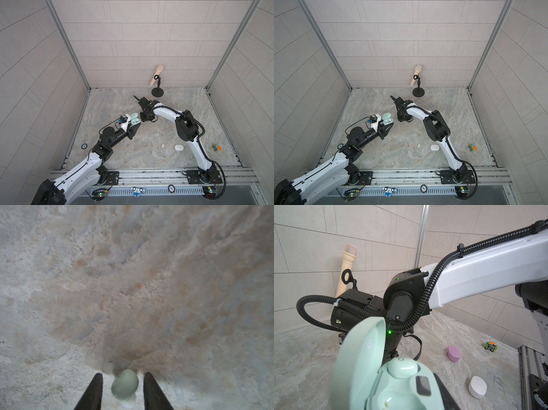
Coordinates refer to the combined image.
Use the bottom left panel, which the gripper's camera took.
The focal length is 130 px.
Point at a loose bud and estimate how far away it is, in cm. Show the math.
Position in the image: (124, 384)
Endpoints: (112, 385), (136, 389)
Size in the image = sqrt((136 - 112)^2 + (389 - 385)^2) = 24 px
Physical size: about 1.8 cm
Distance = focal length * physical size / size in the image = 130 * 1.8 / 24 = 9.8 cm
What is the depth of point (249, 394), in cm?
8.9
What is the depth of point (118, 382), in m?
0.092
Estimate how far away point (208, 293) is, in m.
0.079
